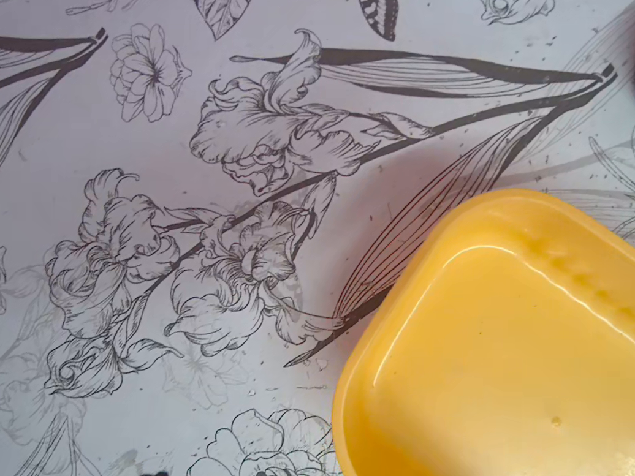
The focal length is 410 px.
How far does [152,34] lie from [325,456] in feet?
0.948

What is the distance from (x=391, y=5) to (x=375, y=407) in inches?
9.65

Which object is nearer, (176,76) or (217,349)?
(217,349)

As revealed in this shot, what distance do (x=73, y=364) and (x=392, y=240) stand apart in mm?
222

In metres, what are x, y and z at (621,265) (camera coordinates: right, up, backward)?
(0.149, -0.013, -0.184)

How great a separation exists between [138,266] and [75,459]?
12.3cm

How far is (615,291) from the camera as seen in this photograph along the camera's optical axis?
210 millimetres

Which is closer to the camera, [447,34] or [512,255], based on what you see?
[512,255]

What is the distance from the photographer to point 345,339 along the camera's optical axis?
25.8cm

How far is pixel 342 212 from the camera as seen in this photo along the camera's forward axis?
26.9 centimetres

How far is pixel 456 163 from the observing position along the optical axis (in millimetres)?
260

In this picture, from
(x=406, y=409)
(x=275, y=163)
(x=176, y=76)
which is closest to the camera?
(x=406, y=409)

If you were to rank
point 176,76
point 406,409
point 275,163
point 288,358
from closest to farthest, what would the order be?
1. point 406,409
2. point 288,358
3. point 275,163
4. point 176,76

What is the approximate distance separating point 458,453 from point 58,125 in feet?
1.093

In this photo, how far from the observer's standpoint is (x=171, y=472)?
266mm

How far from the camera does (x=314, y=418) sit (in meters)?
0.254

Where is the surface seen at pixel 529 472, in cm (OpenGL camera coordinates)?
(12.6, -13.1, -22.2)

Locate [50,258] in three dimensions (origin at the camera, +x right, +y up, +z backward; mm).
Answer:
(-176, -14, -302)

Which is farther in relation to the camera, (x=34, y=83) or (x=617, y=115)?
(x=34, y=83)

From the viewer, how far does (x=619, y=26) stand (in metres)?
0.254

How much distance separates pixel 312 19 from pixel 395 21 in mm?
56

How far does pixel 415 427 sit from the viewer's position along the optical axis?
237 mm

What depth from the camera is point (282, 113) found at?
0.286 m
